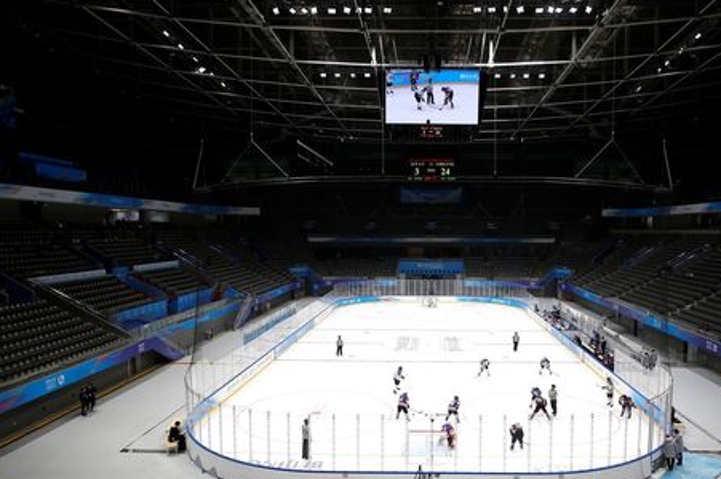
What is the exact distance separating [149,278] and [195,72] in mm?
12251

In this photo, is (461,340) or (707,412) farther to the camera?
(461,340)

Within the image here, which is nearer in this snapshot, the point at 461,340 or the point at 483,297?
the point at 461,340

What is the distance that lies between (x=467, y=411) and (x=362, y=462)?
528 centimetres

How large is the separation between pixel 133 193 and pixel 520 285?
30.4m

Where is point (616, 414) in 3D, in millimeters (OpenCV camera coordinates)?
(8381, 5742, 16096)

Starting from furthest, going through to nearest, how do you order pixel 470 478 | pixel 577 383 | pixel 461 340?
pixel 461 340, pixel 577 383, pixel 470 478

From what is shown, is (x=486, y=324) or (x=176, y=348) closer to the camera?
(x=176, y=348)

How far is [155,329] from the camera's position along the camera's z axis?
78.8ft

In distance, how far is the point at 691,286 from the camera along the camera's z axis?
2677cm

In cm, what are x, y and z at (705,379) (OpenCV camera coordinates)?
(1452, 587, 2024)

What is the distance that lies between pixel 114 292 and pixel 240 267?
15.6m

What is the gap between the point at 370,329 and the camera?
1281 inches

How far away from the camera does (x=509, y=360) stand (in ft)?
78.9

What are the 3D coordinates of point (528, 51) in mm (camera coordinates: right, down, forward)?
(7311, -8118, 22721)

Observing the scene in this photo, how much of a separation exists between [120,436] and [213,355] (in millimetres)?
9706

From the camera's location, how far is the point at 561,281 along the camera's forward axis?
44031 millimetres

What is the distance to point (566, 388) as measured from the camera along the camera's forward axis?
63.3 feet

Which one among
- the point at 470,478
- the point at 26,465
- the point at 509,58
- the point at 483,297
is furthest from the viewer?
the point at 483,297

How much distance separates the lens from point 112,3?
18534 millimetres

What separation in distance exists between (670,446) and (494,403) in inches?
251

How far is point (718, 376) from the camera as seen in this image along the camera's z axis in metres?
20.6

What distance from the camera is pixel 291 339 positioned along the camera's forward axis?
28269mm
